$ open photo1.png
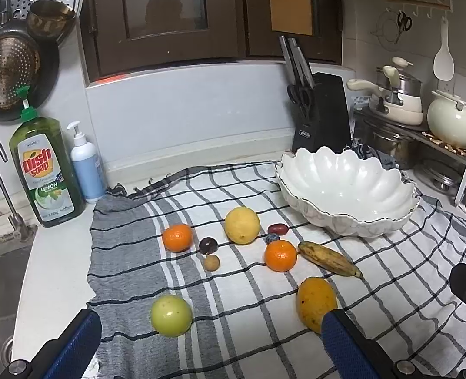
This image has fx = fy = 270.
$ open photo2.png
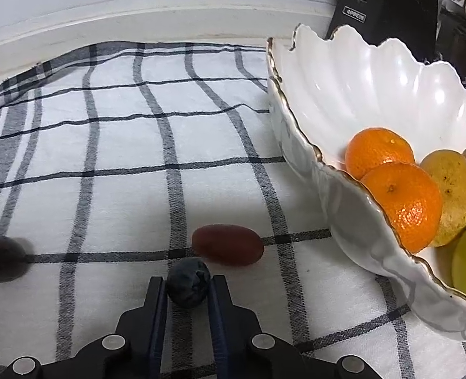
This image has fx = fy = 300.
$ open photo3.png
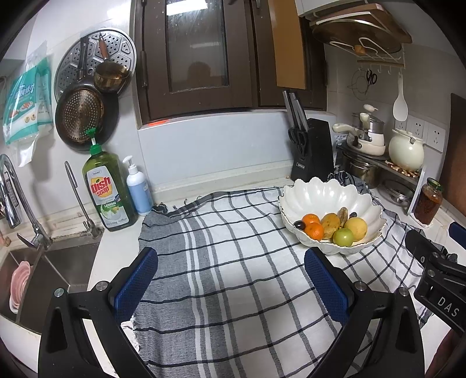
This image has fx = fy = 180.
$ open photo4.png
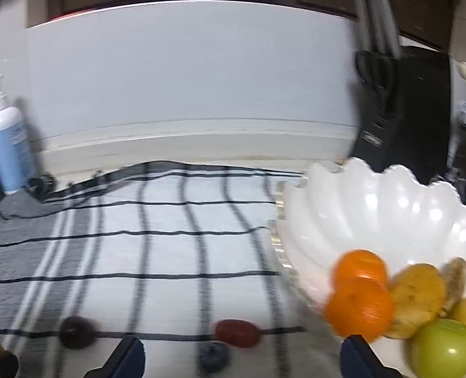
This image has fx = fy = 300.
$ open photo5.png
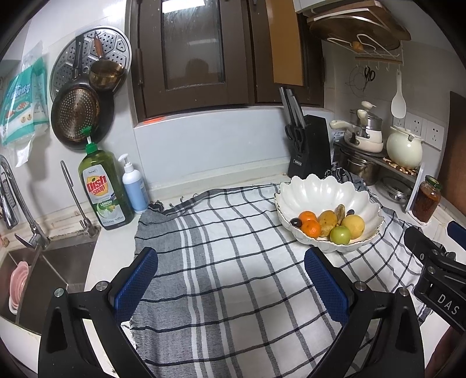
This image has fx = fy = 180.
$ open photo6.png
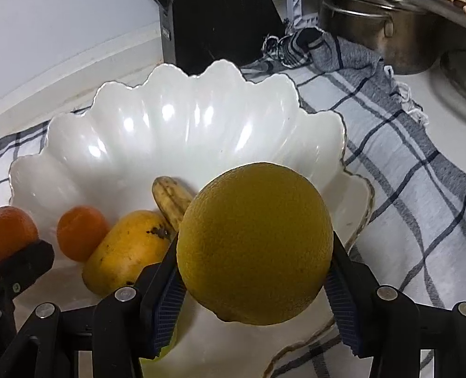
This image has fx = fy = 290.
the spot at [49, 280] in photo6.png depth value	193 mm
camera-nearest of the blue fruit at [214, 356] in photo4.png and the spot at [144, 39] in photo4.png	The blue fruit at [214, 356] in photo4.png
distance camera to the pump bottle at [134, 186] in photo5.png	451 mm
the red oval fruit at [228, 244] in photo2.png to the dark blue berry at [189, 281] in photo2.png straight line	28 mm
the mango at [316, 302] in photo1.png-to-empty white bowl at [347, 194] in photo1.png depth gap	269 mm
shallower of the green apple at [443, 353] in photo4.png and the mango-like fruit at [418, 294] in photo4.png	The green apple
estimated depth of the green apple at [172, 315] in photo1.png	261 mm
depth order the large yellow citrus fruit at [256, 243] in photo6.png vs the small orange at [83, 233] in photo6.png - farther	The small orange
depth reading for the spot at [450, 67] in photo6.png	234 mm
